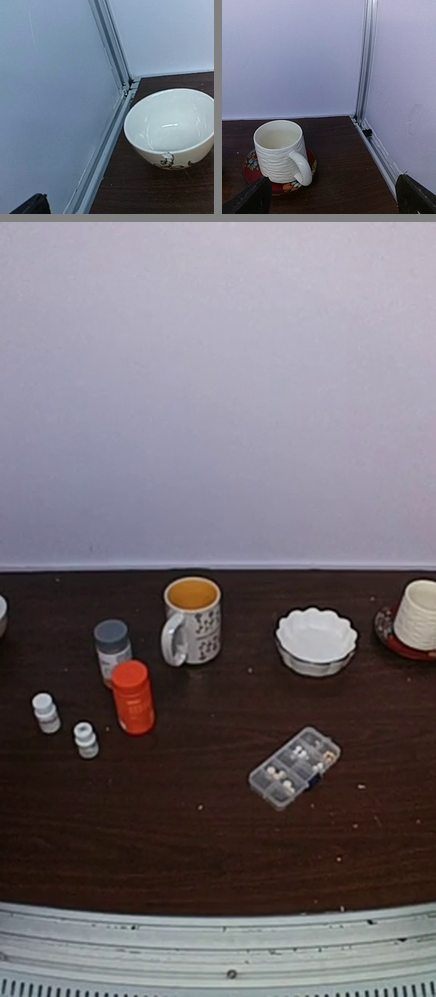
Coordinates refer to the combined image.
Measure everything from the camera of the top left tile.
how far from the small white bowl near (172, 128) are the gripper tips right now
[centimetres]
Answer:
20.4
